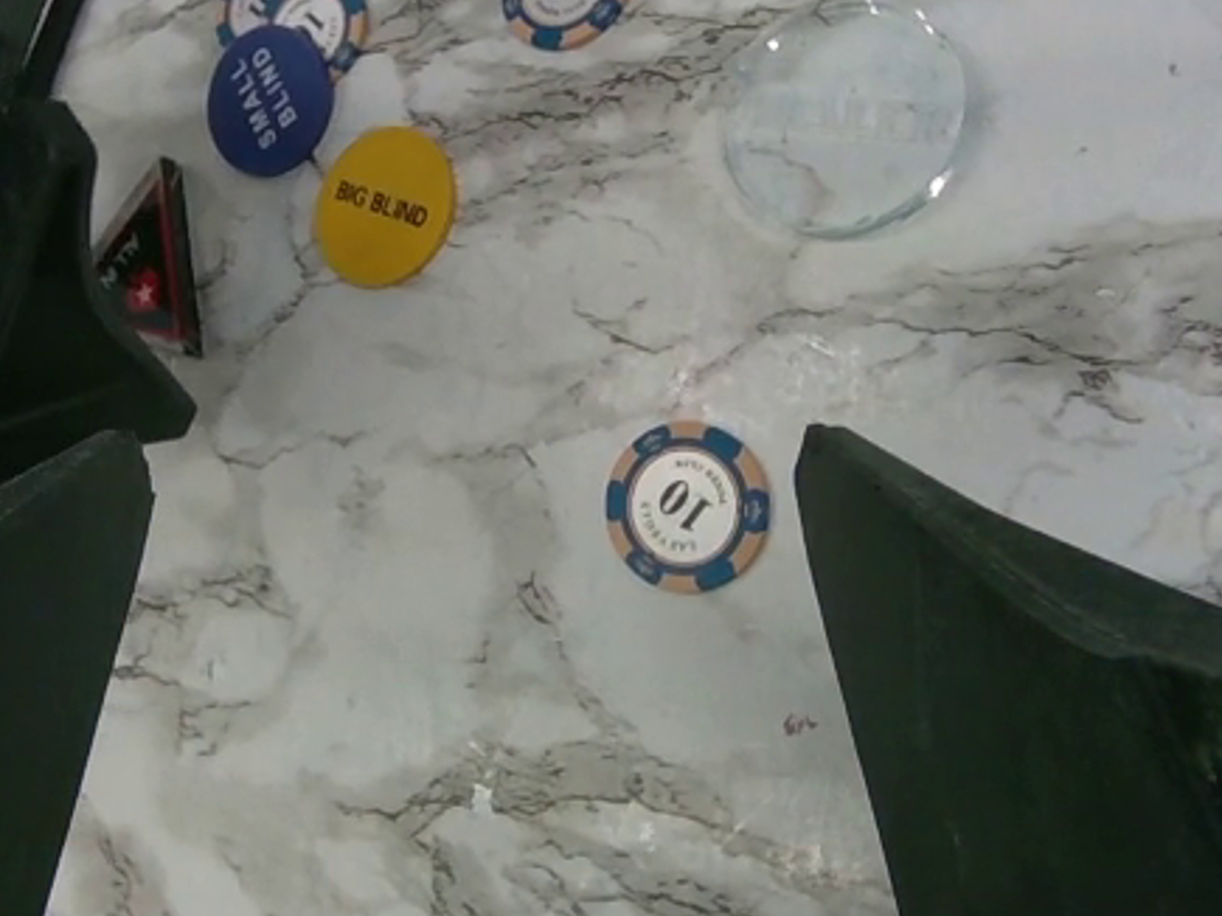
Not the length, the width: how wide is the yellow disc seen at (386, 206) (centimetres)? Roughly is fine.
5 cm
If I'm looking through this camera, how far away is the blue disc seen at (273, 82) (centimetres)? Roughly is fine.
34 cm
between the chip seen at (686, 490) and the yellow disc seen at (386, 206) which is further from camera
the yellow disc
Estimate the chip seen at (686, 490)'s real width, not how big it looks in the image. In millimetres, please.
40 mm
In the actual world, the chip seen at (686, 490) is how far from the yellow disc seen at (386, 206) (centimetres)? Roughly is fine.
12 cm
